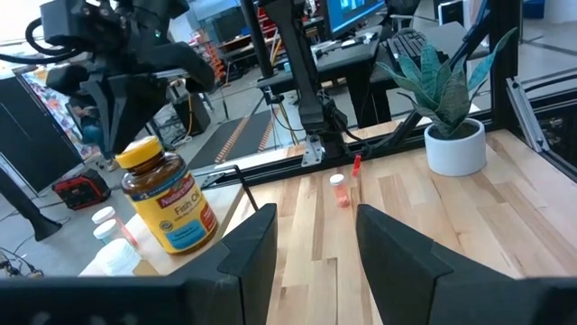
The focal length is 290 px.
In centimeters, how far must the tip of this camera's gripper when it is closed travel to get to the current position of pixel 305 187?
55.8

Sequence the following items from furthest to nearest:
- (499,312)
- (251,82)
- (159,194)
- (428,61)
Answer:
(251,82), (428,61), (159,194), (499,312)

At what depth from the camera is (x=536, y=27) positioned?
336.4 centimetres

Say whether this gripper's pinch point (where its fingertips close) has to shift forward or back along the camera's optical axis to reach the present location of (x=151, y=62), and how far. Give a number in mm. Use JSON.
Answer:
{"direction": "forward", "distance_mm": 165}

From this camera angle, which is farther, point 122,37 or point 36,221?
point 36,221

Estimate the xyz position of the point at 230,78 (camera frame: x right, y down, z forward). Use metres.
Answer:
(-1.109, -1.587, 5.330)

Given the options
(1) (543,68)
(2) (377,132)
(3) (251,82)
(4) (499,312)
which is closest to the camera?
(4) (499,312)

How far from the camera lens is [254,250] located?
69 mm

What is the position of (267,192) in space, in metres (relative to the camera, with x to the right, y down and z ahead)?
(-0.057, 0.066, 0.702)

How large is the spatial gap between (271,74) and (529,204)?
0.93 m

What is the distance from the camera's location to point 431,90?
0.50 m

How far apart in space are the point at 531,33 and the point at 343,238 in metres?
4.14

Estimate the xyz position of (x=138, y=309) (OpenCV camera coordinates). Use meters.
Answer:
(-0.019, 0.018, 0.036)

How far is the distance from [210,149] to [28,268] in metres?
2.08

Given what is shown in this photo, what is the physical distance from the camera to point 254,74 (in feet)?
17.78

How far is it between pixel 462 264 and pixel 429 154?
0.55m

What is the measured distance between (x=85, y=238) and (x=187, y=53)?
10.673 feet

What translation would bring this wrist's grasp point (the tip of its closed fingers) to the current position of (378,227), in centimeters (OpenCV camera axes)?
(1.5, -0.1, -2.6)

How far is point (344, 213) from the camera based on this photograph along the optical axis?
0.54 m

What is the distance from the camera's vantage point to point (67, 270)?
2.41 metres

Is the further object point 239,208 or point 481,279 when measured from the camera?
point 239,208

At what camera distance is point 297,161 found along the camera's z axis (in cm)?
75.8

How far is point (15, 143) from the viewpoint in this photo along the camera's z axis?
159.35 inches

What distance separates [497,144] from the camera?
56.5cm

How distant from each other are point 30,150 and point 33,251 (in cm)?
202.4

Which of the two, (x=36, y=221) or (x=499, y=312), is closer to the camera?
(x=499, y=312)

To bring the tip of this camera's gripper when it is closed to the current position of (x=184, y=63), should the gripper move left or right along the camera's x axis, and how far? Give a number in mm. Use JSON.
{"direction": "left", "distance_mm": 110}
